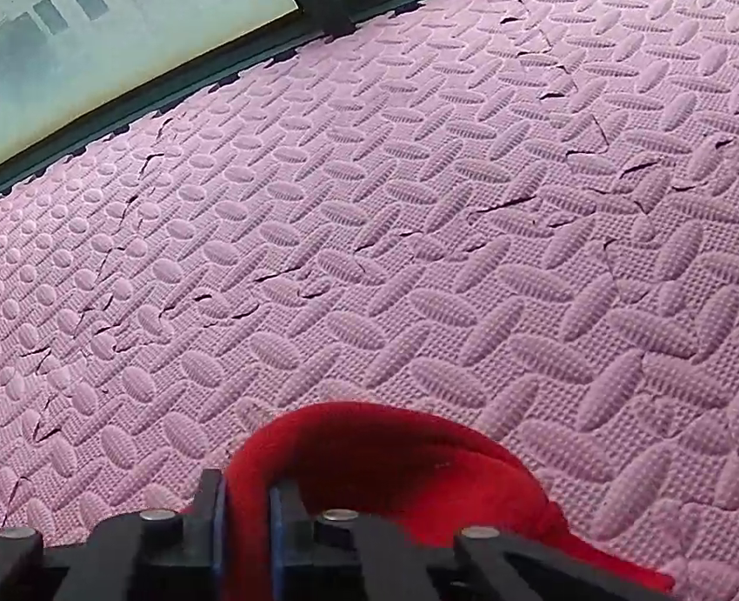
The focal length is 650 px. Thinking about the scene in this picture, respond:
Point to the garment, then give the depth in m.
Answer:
(384, 458), 0.161 m

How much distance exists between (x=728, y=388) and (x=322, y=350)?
6.15 inches

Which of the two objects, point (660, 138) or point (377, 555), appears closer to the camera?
point (377, 555)

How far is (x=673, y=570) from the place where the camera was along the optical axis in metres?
0.150

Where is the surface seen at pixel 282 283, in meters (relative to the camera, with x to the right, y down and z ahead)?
(-0.041, -0.008, 0.301)

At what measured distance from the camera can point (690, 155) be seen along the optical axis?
9.90 inches

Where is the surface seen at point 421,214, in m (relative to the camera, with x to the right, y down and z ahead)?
(0.024, -0.039, 0.296)

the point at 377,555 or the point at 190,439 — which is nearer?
the point at 377,555

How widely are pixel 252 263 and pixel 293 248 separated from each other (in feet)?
0.075

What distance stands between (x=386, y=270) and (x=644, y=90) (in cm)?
16.2

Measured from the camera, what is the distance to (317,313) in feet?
0.905

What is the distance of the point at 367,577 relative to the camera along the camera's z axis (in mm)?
77

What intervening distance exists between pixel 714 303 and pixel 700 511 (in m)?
0.074

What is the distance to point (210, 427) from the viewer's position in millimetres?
254

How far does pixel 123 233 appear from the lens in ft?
1.341

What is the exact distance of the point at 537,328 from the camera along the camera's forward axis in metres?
0.225

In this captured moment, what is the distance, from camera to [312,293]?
28.8 cm

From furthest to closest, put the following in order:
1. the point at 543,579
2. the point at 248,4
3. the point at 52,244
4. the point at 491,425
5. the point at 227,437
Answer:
1. the point at 248,4
2. the point at 52,244
3. the point at 227,437
4. the point at 491,425
5. the point at 543,579
